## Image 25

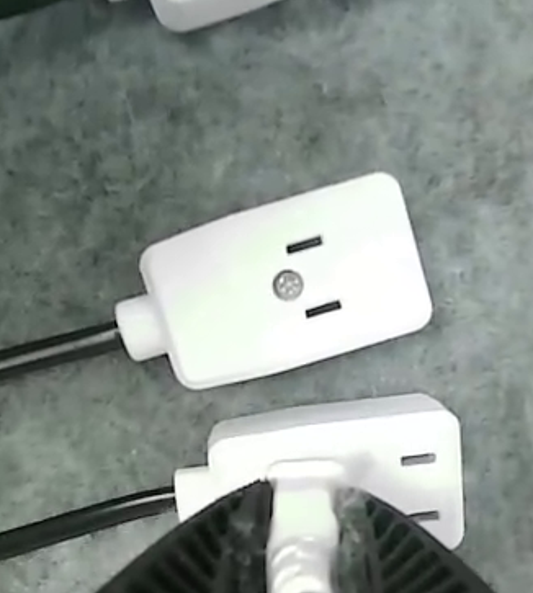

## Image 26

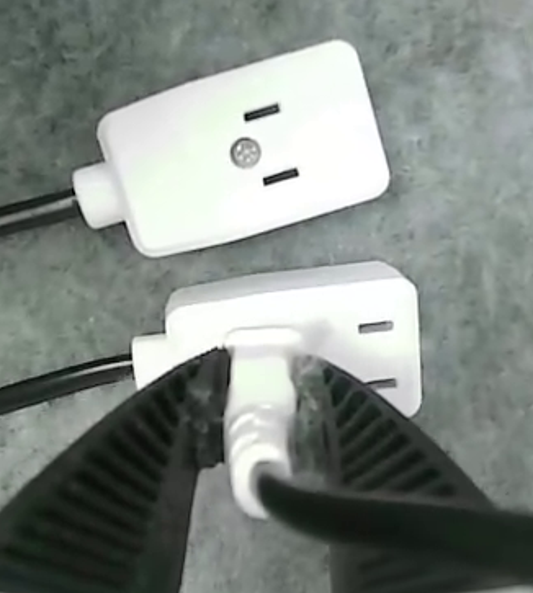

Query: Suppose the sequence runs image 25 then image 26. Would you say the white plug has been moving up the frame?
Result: Yes.
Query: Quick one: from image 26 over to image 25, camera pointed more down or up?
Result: Up.
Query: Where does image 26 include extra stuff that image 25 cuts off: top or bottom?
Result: Bottom.
